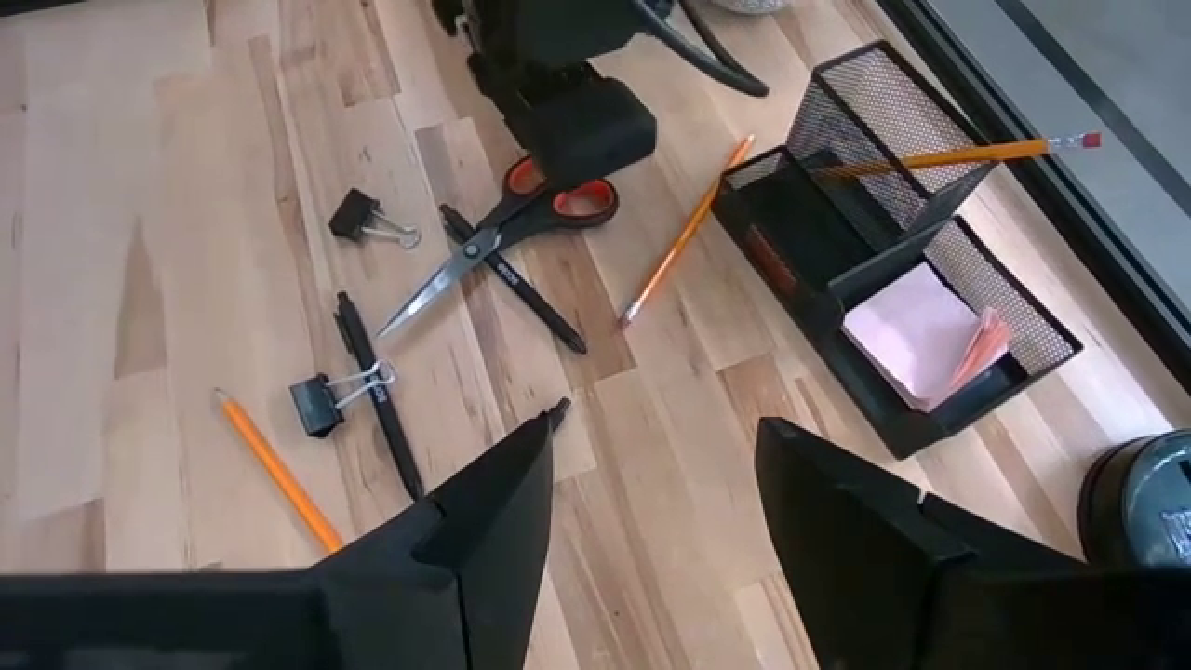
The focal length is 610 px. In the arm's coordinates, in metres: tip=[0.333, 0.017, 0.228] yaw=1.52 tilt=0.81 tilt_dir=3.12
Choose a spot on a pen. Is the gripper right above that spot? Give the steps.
Pen: pixel (521, 289)
Going straight down, the gripper lands at: (637, 564)
Error right in the picture ≈ -0.070 m
Error up in the picture ≈ 0.161 m
Picture right, in the arm's axes = (cos(yaw), sin(yaw)) = (cos(1.52), sin(1.52)) = (0.051, 0.999)
Picture up, in the arm's axes = (-sin(yaw), cos(yaw)) = (-0.999, 0.051)
Move = error right * picture right + error up * picture up = -0.070 * (0.051, 0.999) + 0.161 * (-0.999, 0.051) = (-0.164, -0.062) m
New position = tip + move = (0.333, 0.017) + (-0.164, -0.062) = (0.169, -0.045) m
Distance to move = sqrt((-0.164)^2 + (-0.062)^2) = 0.175 m
Lined up (within 0.02 m)? 0.175 >= 0.02, so no
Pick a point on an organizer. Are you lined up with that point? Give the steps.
Organizer: pixel (894, 319)
Going straight down, the gripper lands at: (637, 564)
Error right in the picture ≈ 0.157 m
Error up in the picture ≈ 0.139 m
Picture right, in the arm's axes = (cos(yaw), sin(yaw)) = (cos(1.52), sin(1.52)) = (0.051, 0.999)
Picture up, in the arm's axes = (-sin(yaw), cos(yaw)) = (-0.999, 0.051)
Move = error right * picture right + error up * picture up = 0.157 * (0.051, 0.999) + 0.139 * (-0.999, 0.051) = (-0.131, 0.164) m
New position = tip + move = (0.333, 0.017) + (-0.131, 0.164) = (0.202, 0.181) m
Distance to move = sqrt((-0.131)^2 + 0.164^2) = 0.210 m
Lined up (within 0.02 m)? 0.210 >= 0.02, so no
